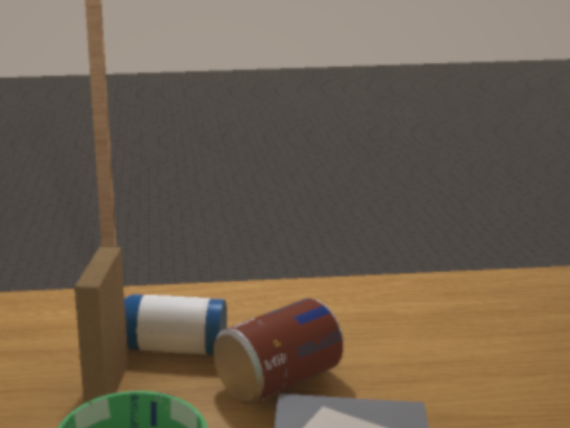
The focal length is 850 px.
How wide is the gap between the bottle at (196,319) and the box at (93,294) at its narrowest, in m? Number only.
0.009

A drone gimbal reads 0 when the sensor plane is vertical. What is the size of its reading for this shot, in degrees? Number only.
21

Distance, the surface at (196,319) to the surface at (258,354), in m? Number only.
0.110

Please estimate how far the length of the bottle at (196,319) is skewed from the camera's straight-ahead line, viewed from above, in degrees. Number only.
86

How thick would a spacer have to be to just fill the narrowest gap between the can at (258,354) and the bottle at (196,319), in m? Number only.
0.023

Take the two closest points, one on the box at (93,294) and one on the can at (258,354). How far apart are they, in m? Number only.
0.094

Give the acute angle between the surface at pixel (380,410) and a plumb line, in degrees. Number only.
90

